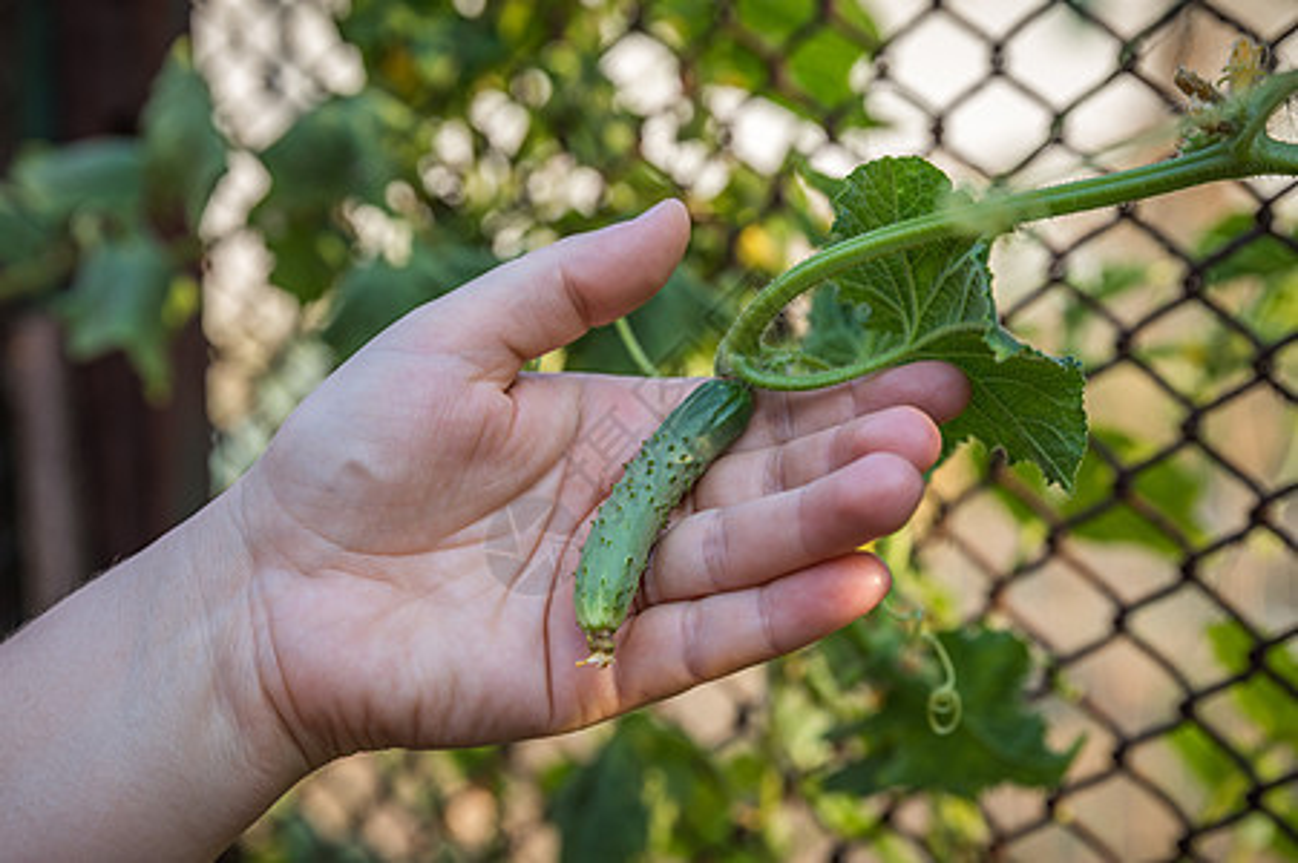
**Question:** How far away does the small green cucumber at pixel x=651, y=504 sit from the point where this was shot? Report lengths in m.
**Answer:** 0.394m

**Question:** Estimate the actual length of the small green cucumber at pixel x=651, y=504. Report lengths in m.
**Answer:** 0.071m

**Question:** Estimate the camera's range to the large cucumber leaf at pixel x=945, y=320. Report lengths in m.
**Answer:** 0.379m

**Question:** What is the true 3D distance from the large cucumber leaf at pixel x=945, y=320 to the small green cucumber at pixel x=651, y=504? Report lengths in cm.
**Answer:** 7.5cm

